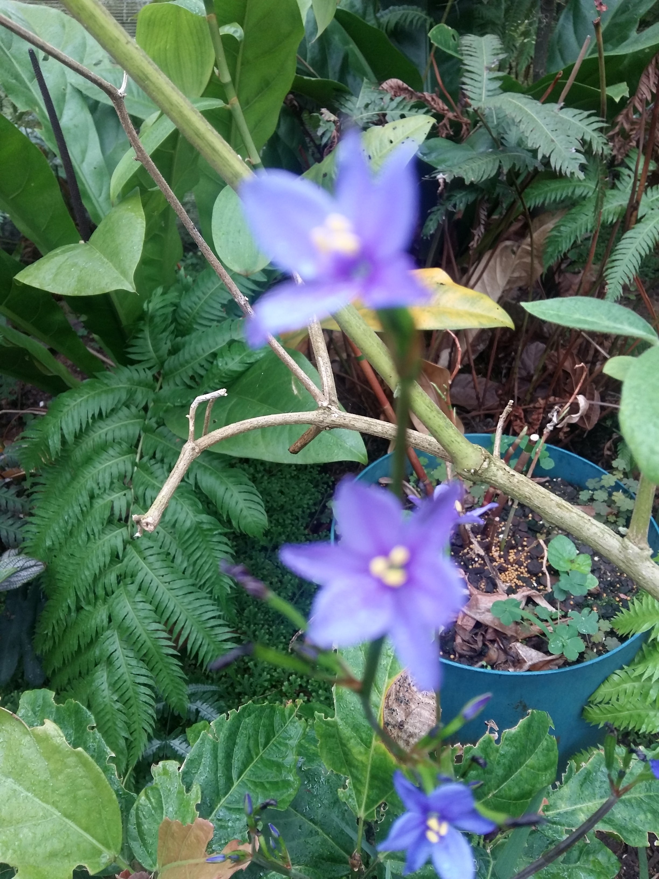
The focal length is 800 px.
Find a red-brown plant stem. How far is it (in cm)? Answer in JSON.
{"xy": [389, 414], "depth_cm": 67.0}
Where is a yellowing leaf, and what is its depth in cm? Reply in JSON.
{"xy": [445, 308], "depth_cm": 49.9}
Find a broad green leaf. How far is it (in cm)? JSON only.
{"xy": [270, 400], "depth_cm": 62.3}
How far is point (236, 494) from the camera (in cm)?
63.7
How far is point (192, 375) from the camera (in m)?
0.691
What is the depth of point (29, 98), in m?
0.675
